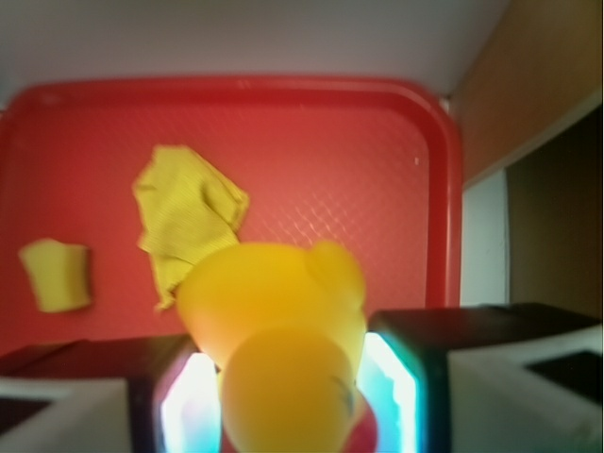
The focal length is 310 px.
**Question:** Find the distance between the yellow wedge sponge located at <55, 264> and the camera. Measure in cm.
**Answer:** roughly 21 centimeters

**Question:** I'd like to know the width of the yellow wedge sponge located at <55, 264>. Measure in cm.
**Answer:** roughly 4 centimeters

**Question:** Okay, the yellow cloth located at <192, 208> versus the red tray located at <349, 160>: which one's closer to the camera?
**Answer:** the yellow cloth

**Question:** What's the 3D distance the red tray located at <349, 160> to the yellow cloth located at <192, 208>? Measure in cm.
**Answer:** roughly 12 centimeters

